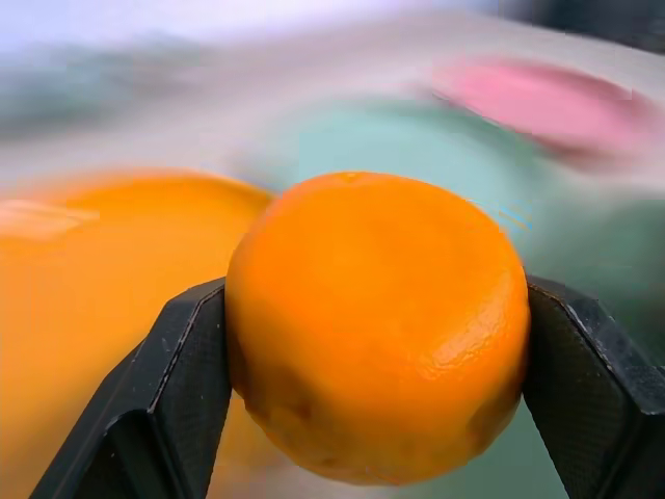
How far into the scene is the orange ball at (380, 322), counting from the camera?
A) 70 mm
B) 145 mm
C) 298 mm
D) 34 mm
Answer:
A) 70 mm
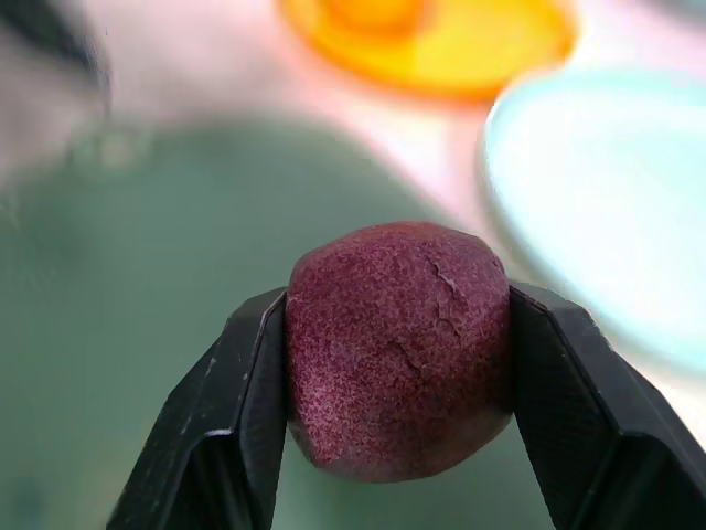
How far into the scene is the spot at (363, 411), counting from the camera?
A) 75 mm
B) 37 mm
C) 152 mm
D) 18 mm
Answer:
A) 75 mm
